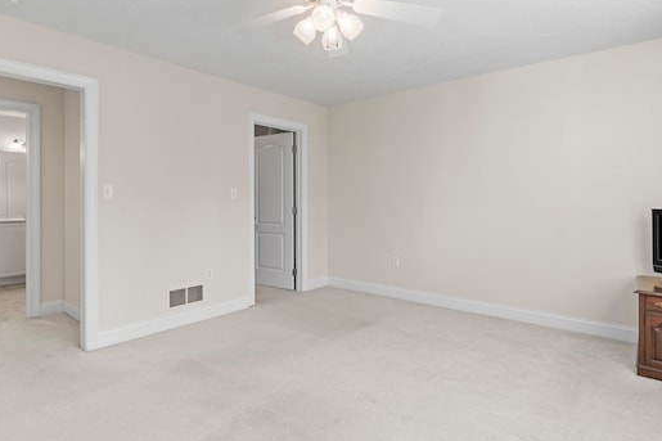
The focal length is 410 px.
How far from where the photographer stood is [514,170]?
416cm

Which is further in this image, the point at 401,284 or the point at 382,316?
the point at 401,284

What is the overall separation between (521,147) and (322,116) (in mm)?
2654

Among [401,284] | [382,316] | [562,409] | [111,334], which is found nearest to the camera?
[562,409]

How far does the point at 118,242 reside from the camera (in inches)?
139

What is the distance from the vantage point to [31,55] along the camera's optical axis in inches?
116

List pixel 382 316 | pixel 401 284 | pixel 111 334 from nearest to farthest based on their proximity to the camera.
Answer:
pixel 111 334
pixel 382 316
pixel 401 284

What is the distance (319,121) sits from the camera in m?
5.62

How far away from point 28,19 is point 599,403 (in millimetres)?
4561

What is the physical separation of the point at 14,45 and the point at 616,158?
4.88m

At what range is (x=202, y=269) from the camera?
4.20 m

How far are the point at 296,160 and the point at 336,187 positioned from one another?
26.6 inches

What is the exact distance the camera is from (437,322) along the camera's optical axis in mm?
4133

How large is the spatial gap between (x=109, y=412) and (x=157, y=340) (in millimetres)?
1247

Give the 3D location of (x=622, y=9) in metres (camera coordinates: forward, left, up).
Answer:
(2.77, -1.99, 1.44)

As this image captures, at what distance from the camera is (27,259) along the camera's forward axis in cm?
432

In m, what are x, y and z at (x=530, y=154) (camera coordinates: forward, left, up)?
(4.05, -1.96, 0.65)

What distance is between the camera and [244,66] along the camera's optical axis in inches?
153

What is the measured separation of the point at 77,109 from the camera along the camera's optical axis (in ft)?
13.8

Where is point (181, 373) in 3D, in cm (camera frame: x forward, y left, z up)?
(288, 104, -106)

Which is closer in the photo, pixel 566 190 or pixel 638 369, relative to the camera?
pixel 638 369

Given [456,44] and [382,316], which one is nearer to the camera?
[456,44]

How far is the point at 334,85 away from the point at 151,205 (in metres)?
2.34
